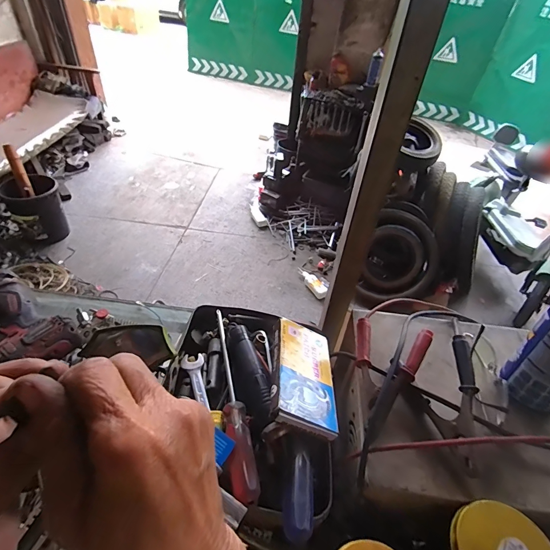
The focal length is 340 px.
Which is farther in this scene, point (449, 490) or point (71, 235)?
point (71, 235)

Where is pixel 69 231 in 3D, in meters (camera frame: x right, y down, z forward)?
(-1.400, -0.300, 2.291)

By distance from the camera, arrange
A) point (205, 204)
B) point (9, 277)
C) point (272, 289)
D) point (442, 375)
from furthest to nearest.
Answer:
1. point (205, 204)
2. point (272, 289)
3. point (9, 277)
4. point (442, 375)

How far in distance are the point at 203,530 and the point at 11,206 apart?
109.87 inches

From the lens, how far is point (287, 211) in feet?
8.807

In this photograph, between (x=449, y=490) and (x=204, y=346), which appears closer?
(x=449, y=490)

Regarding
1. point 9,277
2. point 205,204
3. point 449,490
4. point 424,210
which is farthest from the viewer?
point 205,204

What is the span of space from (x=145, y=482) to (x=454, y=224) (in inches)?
91.78

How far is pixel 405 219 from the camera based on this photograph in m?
2.057

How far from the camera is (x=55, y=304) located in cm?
54.1

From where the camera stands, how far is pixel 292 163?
279.9cm

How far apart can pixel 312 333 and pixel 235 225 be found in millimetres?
2175

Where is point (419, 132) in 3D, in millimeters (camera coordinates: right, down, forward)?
(908, -900, 2174)

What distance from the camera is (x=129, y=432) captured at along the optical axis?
13.5cm

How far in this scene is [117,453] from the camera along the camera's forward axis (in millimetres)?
131

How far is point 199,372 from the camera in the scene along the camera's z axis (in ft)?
1.404

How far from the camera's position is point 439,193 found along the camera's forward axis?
7.164 ft

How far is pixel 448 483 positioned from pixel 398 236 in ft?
6.418

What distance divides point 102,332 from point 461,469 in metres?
0.458

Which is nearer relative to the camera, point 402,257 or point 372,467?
point 372,467

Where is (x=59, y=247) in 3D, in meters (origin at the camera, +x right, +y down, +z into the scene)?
(-1.404, -0.182, 2.178)

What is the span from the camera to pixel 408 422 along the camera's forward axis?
37.6 cm

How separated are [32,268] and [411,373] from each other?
7.324 ft
